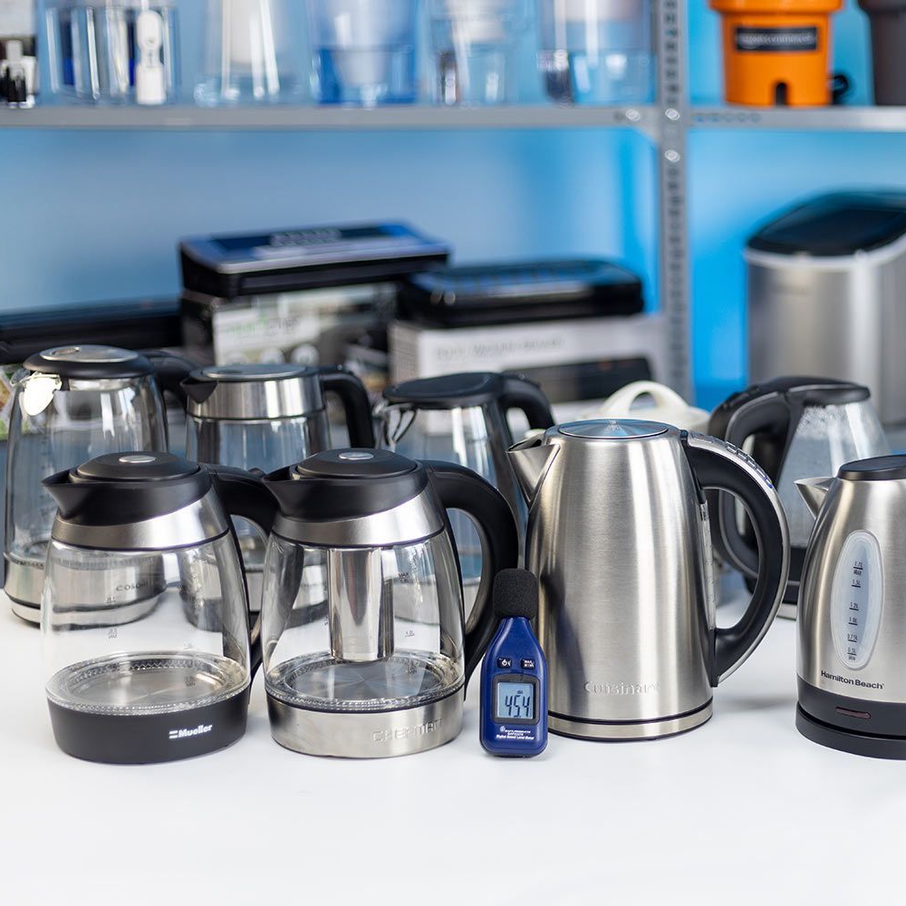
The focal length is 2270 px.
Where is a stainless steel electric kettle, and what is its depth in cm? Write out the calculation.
Pixel: (639, 572)
Edges: (633, 423), (644, 737)
Size in pixels = sqrt((644 - 633)^2 + (737 - 423)^2) = 314 px
Physical size: about 24.5 cm
Depth = focal length * physical size / size in pixels = 2270 * 24.5 / 314 = 177.1 cm
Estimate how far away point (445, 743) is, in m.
1.772
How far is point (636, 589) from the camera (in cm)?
174.6
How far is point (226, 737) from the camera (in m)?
1.762
